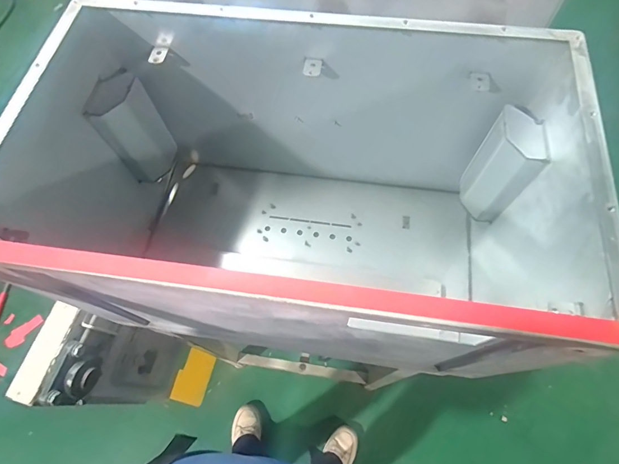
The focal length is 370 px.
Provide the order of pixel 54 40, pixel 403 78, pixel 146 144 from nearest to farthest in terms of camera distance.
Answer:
pixel 54 40, pixel 403 78, pixel 146 144

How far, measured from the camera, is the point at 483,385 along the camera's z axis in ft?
3.831

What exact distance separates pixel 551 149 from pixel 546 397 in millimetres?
1064

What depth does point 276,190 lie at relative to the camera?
25.96 inches

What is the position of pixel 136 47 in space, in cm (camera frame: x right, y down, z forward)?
(-20.9, -22.3, 45.5)

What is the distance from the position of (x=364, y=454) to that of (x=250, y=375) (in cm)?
42.2

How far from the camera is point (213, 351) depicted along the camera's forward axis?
3.491ft

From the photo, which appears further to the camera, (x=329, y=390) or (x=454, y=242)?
(x=329, y=390)

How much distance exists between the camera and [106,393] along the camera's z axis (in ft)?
2.209

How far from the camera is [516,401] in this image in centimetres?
115.0

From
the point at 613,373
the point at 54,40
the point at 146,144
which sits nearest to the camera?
the point at 54,40

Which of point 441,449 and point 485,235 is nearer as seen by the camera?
point 485,235

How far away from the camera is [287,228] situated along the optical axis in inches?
24.76

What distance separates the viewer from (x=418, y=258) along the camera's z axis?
0.601 meters

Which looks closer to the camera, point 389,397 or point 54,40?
point 54,40

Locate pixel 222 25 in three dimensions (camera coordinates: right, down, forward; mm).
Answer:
(-98, -232, 425)

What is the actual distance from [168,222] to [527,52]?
55.7cm

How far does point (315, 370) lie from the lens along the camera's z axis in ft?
3.639

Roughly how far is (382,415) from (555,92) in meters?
1.050

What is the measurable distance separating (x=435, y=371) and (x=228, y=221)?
0.397m

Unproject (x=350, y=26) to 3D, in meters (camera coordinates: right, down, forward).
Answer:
(0.044, -0.220, 0.404)

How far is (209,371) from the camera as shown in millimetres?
1221

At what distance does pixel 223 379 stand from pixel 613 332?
1.154m
